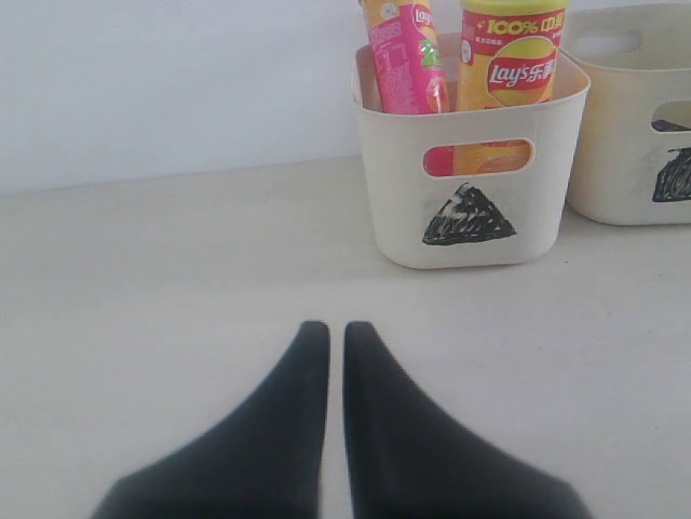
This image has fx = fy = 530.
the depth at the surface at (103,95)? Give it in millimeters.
approximately 645 mm
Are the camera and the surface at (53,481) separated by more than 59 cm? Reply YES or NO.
NO
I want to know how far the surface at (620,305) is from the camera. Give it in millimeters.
approximately 401 mm
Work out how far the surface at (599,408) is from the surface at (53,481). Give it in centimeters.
approximately 33.7 cm
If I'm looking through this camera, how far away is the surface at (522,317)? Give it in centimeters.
approximately 40.2 cm
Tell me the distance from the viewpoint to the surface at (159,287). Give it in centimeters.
approximately 49.3 cm
